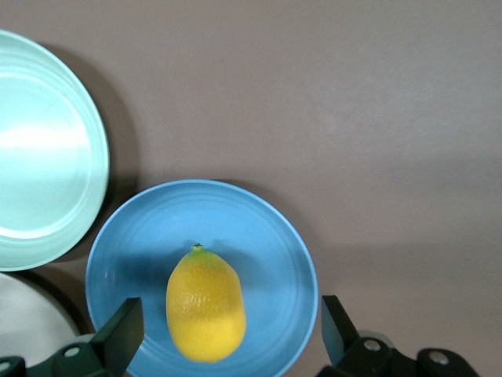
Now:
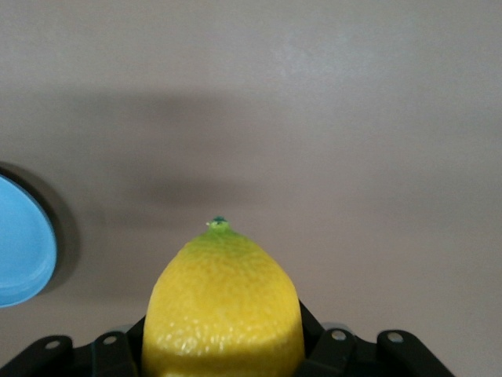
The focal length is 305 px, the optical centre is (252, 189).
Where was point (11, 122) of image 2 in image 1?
[258, 123]
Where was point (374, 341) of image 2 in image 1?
on the gripper
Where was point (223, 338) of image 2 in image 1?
moved
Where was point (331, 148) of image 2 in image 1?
out of view
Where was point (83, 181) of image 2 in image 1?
[348, 201]
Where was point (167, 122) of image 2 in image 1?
[482, 103]
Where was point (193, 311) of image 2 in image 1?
moved
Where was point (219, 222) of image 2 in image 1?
moved
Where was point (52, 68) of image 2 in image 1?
[324, 44]
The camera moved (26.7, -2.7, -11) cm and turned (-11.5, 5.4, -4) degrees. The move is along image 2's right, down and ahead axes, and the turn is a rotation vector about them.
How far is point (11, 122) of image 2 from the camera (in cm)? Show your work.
In image 1: (258, 123)
Lens distortion: small
Corrected for the turn = (258, 123) rotated by (11.5, -5.4, 4) degrees = (236, 54)
Parallax in x = 236 - 11 = 225 px
Pixels from centre = 236 - 252 = -16 px
Depth = (focal length * move right - pixels from centre * move ahead) / parallax = (305 * 26.7 - (-16) * (-11)) / 225 = (8143.5 - 176) / 225 = 7967.5 / 225 = 35.4 cm
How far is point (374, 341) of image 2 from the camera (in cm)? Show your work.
In image 1: it moves with the camera, so can't triangulate
Depth ~ 10.3 cm
